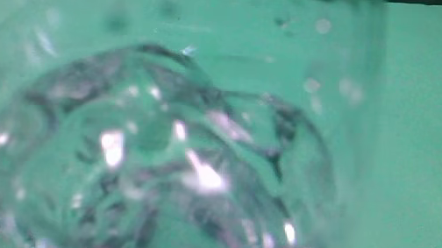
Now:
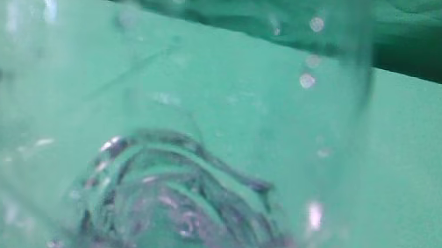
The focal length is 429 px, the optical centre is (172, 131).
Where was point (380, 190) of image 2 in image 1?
[312, 105]
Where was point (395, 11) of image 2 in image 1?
out of view
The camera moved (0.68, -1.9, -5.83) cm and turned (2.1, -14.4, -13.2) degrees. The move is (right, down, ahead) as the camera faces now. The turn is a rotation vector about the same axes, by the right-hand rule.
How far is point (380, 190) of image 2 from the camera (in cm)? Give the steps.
In image 1: (312, 105)
Lens distortion: small
Without the rotation = (312, 105) rotated by (-2.1, 14.4, 13.2) degrees = (445, 169)
Parallax in x = 445 - 380 = 65 px
Pixels from centre = 445 - 172 = 273 px
Depth = (focal length * move right - pixels from centre * move ahead) / parallax = (429 * 0.68 - 273 * (-5.83)) / 65 = (291.72 - (-1591.59)) / 65 = 1883.31 / 65 = 29.0 cm
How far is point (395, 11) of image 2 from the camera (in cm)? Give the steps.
In image 1: out of view, so can't triangulate
Estimated depth: about 42.0 cm
